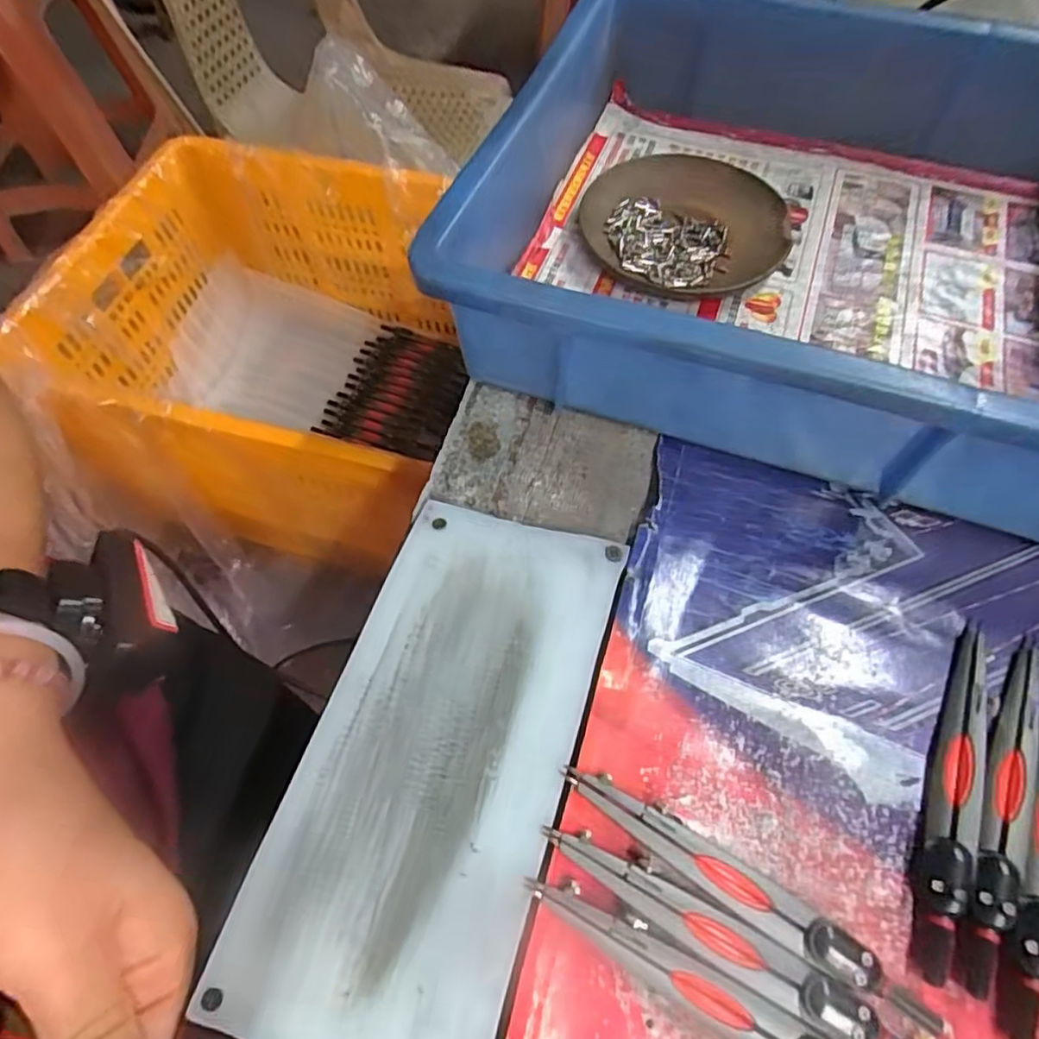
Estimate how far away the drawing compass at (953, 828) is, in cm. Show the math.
Edge pixels: (973, 624), (930, 983)
Physical span ~ 13.0 cm
Span in the image = sqrt((973 - 930)**2 + (983 - 624)**2) = 362 px
Focal length ~ 640 px
Depth = focal length * physical span / span in the image = 640 * 13.0 / 362 = 23.0 cm
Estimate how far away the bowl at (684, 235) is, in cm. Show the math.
Edge pixels: (576, 226), (790, 226)
Physical span ~ 12.4 cm
Span in the image = 790 - 576 = 214 px
Depth = focal length * physical span / span in the image = 640 * 12.4 / 214 = 37.1 cm
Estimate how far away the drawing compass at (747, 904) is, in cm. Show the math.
Edge pixels: (565, 780), (948, 1036)
Physical span ~ 15.3 cm
Span in the image = sqrt((948 - 565)**2 + (1036 - 780)**2) = 461 px
Depth = focal length * physical span / span in the image = 640 * 15.3 / 461 = 21.2 cm
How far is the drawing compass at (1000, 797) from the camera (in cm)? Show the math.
Edge pixels: (1030, 640), (984, 997)
Physical span ~ 12.7 cm
Span in the image = sqrt((1030 - 984)**2 + (997 - 640)**2) = 360 px
Depth = focal length * physical span / span in the image = 640 * 12.7 / 360 = 22.6 cm
